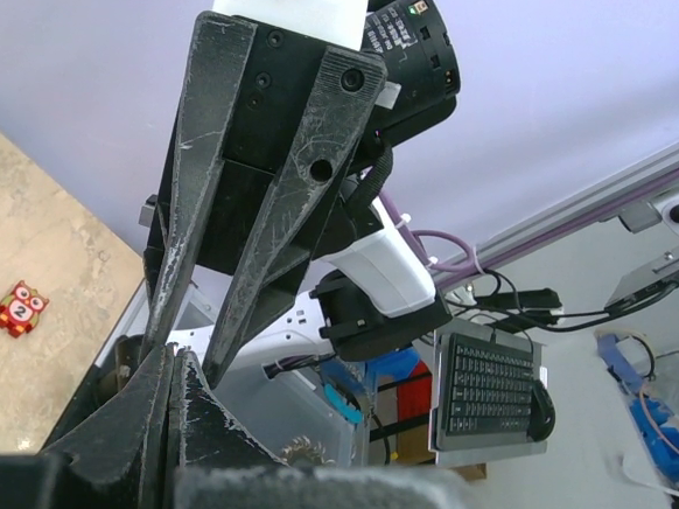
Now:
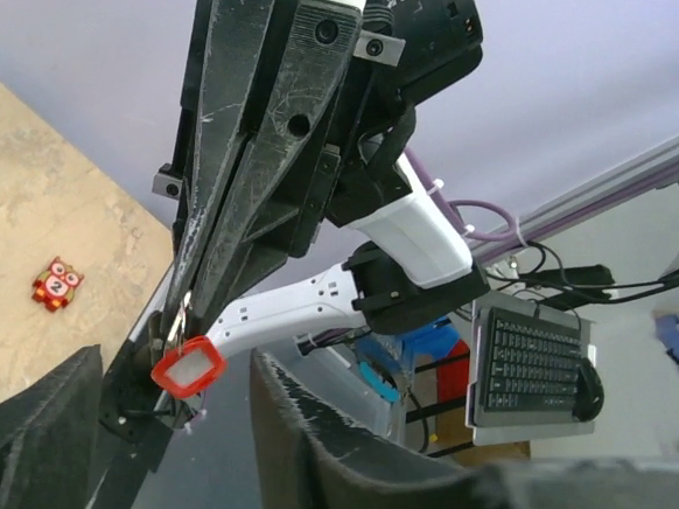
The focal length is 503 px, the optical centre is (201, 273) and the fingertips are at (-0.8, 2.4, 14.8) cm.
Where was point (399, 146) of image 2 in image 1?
[377, 186]
